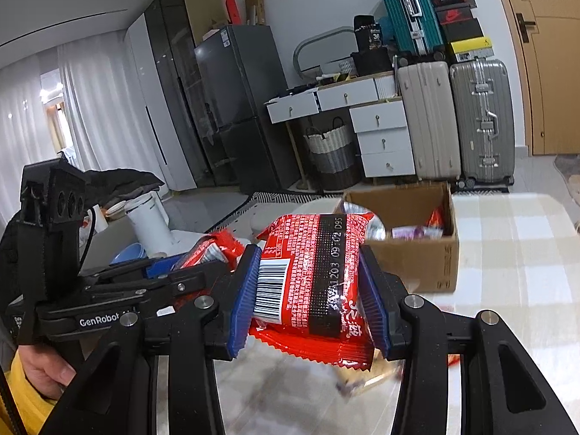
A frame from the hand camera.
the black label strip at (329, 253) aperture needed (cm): 1.2
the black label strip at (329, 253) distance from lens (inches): 4.2
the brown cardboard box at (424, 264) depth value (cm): 31.2
